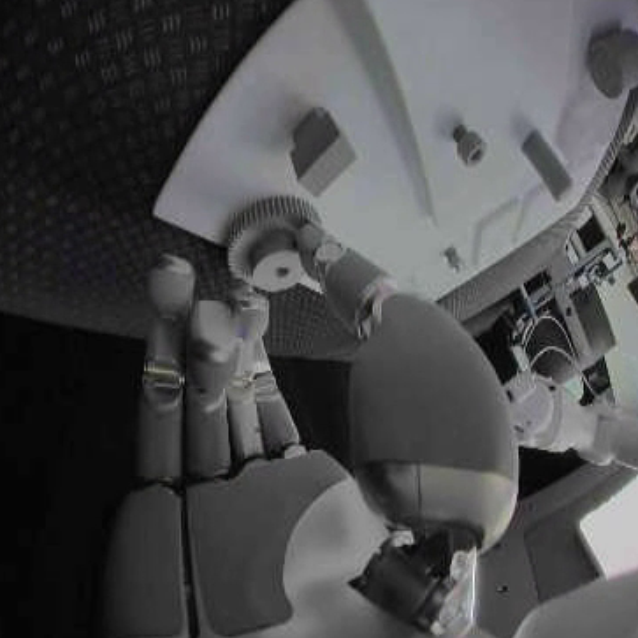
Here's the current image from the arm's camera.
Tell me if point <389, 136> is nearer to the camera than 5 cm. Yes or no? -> No
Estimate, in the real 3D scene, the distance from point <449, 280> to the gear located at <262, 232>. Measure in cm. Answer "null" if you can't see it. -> 28.9
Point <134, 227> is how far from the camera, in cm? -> 10.1
